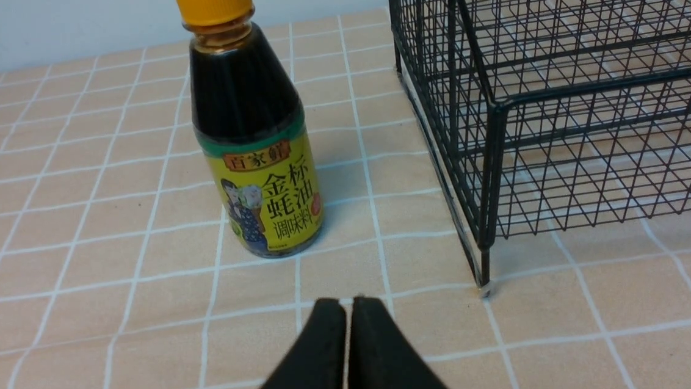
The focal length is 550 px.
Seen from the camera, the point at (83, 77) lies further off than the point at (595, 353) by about 0.274 m.
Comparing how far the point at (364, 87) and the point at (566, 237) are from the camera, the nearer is the point at (566, 237).
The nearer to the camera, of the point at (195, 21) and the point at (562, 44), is the point at (195, 21).
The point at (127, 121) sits 0.456 m from the camera.
